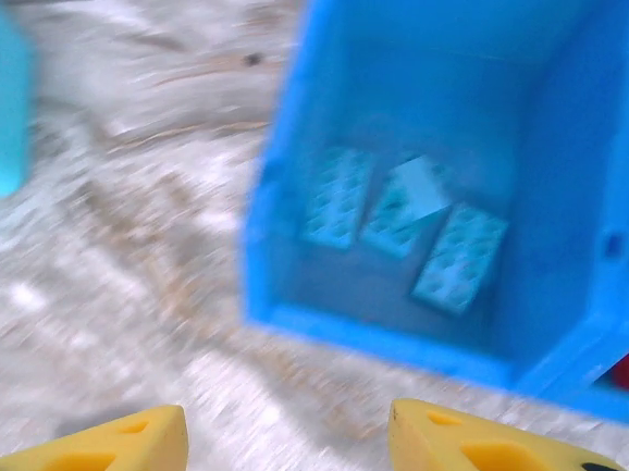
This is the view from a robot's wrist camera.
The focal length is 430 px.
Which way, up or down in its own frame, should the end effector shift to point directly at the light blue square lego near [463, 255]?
down
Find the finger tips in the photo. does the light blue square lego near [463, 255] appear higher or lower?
higher
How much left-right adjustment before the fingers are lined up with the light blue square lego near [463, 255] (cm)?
10.9cm right
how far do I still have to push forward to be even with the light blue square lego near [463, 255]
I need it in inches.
around 6.4in
